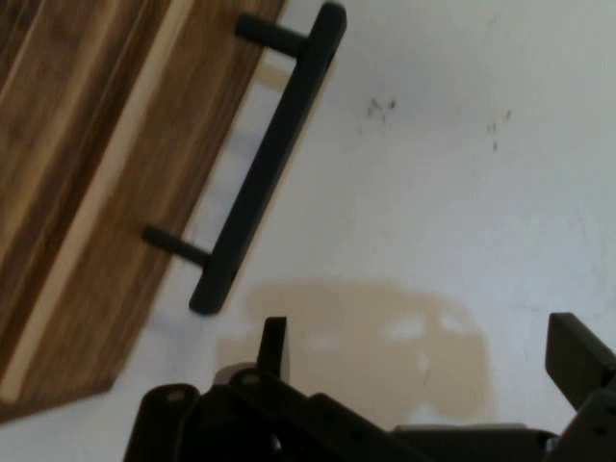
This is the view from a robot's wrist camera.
[request] distance camera the spot at pixel column 350, row 174
Measure in inches. A rough figure will do.
[reply] 15
[request] Is the separation between the spot at pixel column 115, row 266 and the camera under 27 inches? Answer yes or no.
[reply] yes
[request] Is it the case that the spot at pixel column 72, row 173 is closer to the camera than the spot at pixel column 445, row 390? Answer yes or no.
[reply] yes
[request] What's the range from the camera to the spot at pixel column 474, row 401 (inches)? A rough figure will do.
[reply] 14
[request] How far away from the viewer does the spot at pixel column 493, row 89 sit (inches)? A rough figure will do.
[reply] 15
[request] If I'm looking through this camera, how far away is the spot at pixel column 35, row 443 (inches)? A rough figure will do.
[reply] 15
